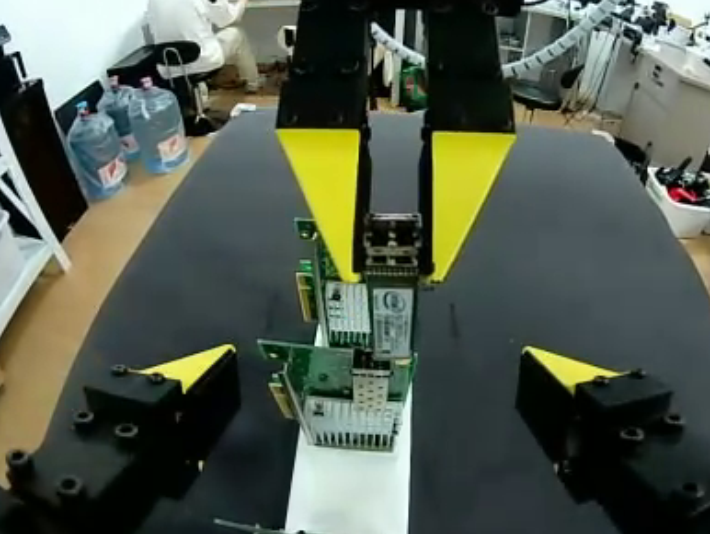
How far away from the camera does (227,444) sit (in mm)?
261

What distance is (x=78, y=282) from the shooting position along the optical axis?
4.281 ft

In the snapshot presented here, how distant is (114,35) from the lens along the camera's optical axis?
1808 millimetres

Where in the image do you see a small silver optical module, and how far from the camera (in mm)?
(392, 242), 125 mm

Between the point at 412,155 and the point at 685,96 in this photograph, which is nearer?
the point at 412,155

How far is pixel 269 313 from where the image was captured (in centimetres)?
34.6

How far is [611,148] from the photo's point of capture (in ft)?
1.799

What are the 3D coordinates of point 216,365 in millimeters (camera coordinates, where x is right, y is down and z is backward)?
(-37, 27, -97)

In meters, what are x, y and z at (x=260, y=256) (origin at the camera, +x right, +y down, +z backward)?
(-0.098, -0.009, -0.394)

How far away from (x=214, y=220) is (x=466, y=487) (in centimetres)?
37.6

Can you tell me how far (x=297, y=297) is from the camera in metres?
0.359

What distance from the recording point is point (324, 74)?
117 millimetres

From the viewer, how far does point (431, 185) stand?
0.392ft

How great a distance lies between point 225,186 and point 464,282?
317mm

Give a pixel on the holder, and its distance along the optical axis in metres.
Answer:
(346, 505), 0.228 metres

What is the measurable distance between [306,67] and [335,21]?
0.066 ft

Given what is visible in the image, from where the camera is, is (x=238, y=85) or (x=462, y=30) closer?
(x=462, y=30)

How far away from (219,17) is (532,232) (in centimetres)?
207.2

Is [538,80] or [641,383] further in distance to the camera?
[538,80]
